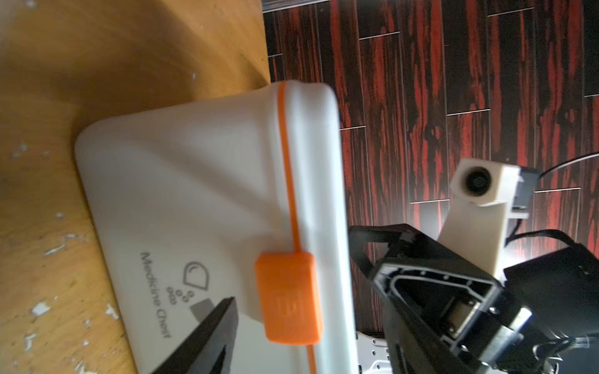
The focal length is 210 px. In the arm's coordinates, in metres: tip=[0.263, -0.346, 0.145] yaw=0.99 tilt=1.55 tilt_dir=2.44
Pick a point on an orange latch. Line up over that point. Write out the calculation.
Orange latch: at (288, 307)
Going straight down, the gripper lands at: (52, 332)
Offset right in the picture ≈ 0.011 m
Offset up in the picture ≈ 0.007 m
Picture right, in the arm's axes = (cos(yaw), sin(yaw)) = (cos(0.99), sin(0.99)) = (0.549, 0.836)
Picture up, in the arm's axes = (-sin(yaw), cos(yaw)) = (-0.836, 0.549)
Move = offset right × picture right + offset up × picture up = 0.011 × (0.549, 0.836) + 0.007 × (-0.836, 0.549) = (0.000, 0.013) m
New position = tip + move = (0.263, -0.346) + (0.000, 0.013) = (0.263, -0.333) m
Length of the move = √(0.000² + 0.013²) = 0.013 m
Lined up to begin with (within 0.02 m)? 0.013 < 0.02, so yes
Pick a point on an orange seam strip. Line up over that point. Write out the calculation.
Orange seam strip: at (285, 155)
Going straight down, the gripper lands at: (52, 332)
Offset right in the picture ≈ -0.055 m (as if seen from straight overhead; perspective puts the point's pixel right of the landing spot)
Offset up in the picture ≈ 0.038 m
Picture right, in the arm's axes = (cos(yaw), sin(yaw)) = (cos(0.99), sin(0.99)) = (0.549, 0.836)
Picture up, in the arm's axes = (-sin(yaw), cos(yaw)) = (-0.836, 0.549)
Move = offset right × picture right + offset up × picture up = -0.055 × (0.549, 0.836) + 0.038 × (-0.836, 0.549) = (-0.062, -0.025) m
New position = tip + move = (0.263, -0.346) + (-0.062, -0.025) = (0.201, -0.371) m
Length of the move = √((-0.062)² + (-0.025)²) = 0.067 m
Lined up to begin with (within 0.02 m)? 0.067 ≥ 0.02, so no
